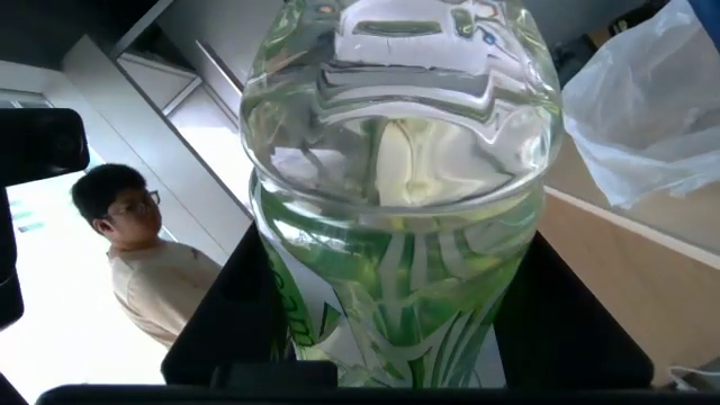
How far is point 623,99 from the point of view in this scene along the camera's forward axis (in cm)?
46.8

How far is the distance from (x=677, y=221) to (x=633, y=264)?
91.6cm

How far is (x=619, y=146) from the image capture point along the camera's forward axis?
431mm

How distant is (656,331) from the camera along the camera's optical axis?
1132 millimetres

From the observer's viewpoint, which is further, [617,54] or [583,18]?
[583,18]

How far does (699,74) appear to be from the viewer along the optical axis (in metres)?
0.454

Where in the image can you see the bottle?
[405, 169]

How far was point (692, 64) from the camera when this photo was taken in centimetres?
45.2

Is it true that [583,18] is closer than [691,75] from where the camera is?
No

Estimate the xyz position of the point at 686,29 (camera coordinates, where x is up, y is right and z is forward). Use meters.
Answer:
(0.205, 0.385, 0.436)

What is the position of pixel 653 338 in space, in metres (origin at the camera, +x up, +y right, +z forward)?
(-0.416, 0.902, 1.135)

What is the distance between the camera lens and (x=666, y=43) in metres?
0.449

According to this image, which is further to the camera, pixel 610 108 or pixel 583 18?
pixel 583 18

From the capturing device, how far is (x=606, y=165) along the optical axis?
15.61 inches

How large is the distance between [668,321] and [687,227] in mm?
1080

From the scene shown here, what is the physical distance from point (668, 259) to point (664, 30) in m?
0.878

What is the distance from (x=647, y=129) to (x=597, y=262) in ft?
2.446

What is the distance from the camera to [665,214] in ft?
1.155
